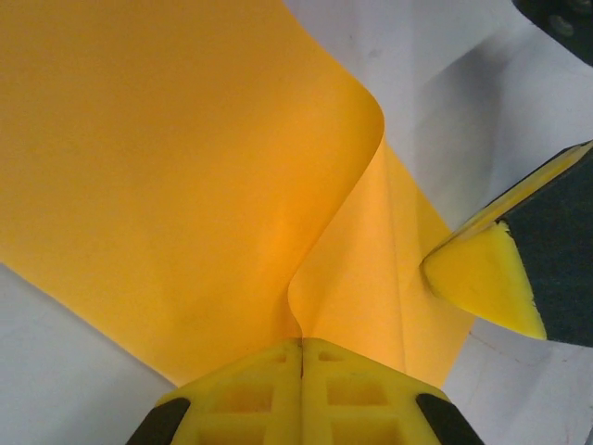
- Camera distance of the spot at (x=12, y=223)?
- 0.075 meters.
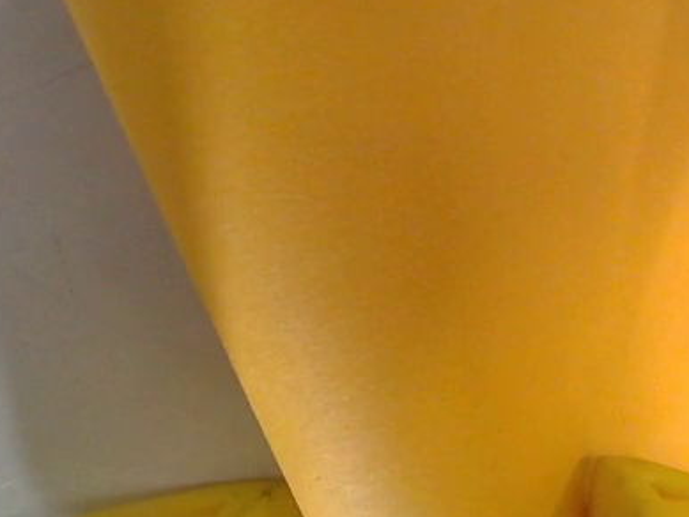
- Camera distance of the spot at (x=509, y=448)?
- 0.087 meters.
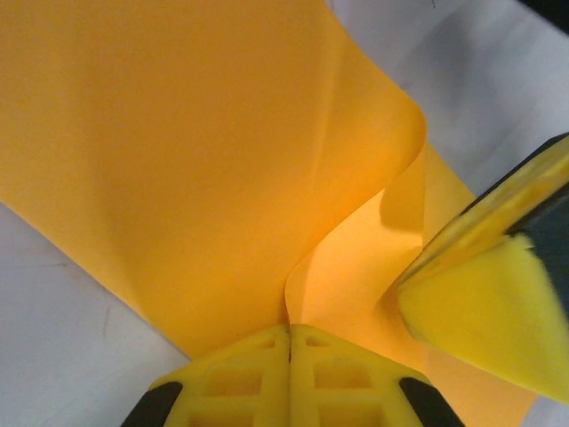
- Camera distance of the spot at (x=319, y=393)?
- 0.059 meters.
